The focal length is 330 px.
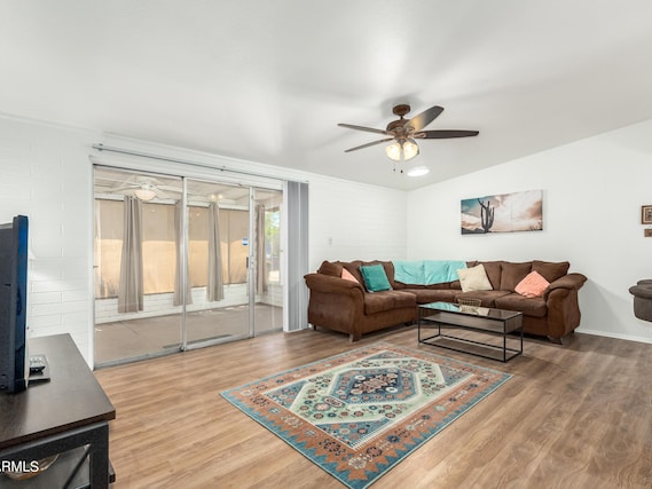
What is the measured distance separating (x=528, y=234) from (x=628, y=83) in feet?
7.76

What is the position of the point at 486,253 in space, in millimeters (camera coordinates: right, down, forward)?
(2658, 153, 5572)

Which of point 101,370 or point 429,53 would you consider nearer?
point 429,53

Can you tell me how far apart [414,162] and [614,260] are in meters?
2.89

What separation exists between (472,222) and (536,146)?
1.48 meters

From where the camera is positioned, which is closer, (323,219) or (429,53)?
(429,53)

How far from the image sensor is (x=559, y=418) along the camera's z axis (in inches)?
89.7

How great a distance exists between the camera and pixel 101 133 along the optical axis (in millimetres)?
3248

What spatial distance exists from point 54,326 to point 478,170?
5976mm

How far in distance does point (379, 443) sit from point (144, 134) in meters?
3.42

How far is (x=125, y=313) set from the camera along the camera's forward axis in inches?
150

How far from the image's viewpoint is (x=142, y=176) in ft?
12.1

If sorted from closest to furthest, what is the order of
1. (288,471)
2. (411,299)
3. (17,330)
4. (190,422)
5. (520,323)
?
(17,330) < (288,471) < (190,422) < (520,323) < (411,299)

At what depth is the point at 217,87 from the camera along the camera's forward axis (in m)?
2.67

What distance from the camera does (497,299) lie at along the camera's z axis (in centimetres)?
437

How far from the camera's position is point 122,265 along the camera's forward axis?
366 cm

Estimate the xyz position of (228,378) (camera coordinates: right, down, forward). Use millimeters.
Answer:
(-883, 1214, 3017)

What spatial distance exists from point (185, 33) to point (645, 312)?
3204mm

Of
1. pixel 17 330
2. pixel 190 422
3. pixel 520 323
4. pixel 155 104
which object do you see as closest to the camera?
pixel 17 330

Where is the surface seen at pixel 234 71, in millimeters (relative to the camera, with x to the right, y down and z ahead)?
(-681, -1281, 2471)

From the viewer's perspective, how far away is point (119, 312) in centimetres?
375

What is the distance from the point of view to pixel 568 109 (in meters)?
3.66

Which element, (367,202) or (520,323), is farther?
(367,202)
